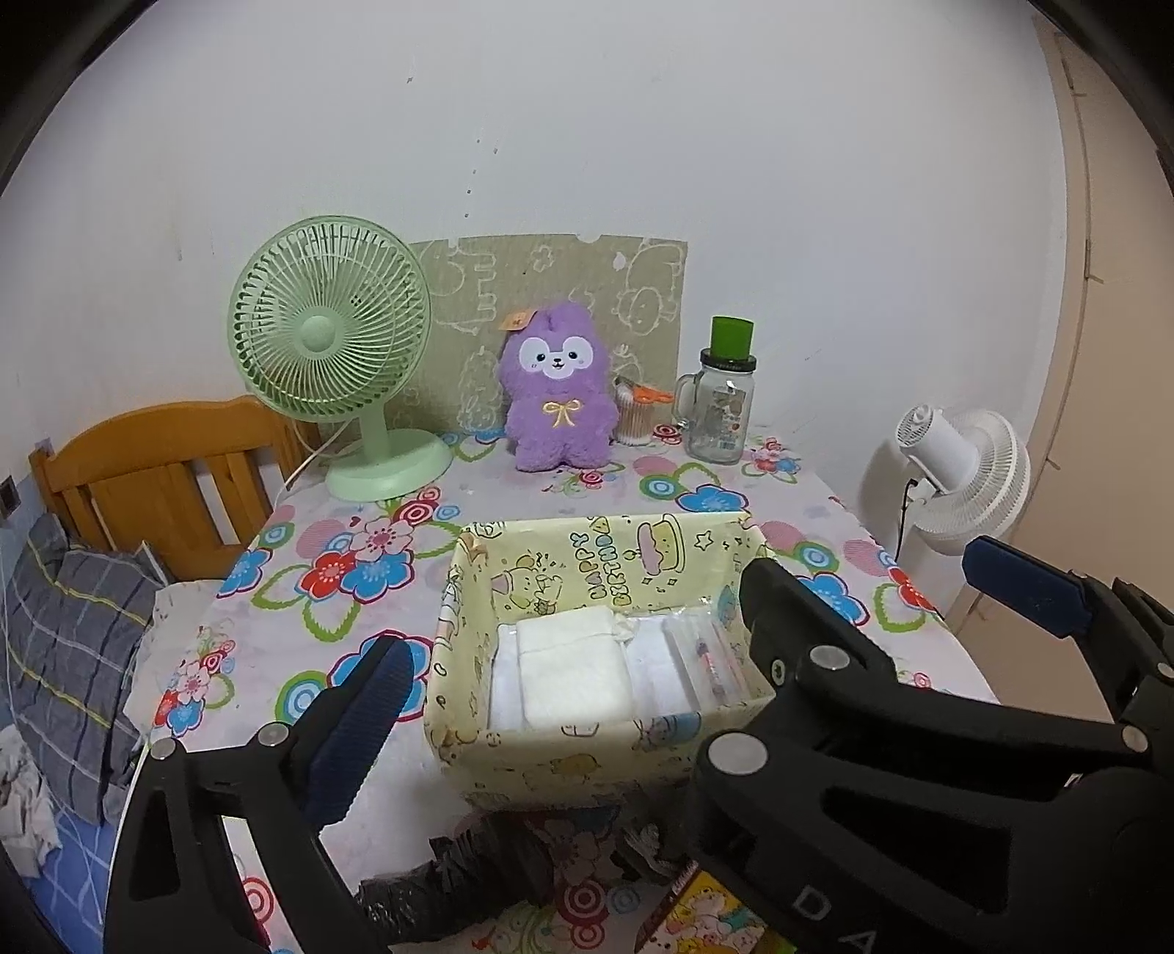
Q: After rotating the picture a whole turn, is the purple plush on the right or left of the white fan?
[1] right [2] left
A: [2]
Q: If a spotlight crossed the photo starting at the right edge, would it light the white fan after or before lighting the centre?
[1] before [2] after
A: [1]
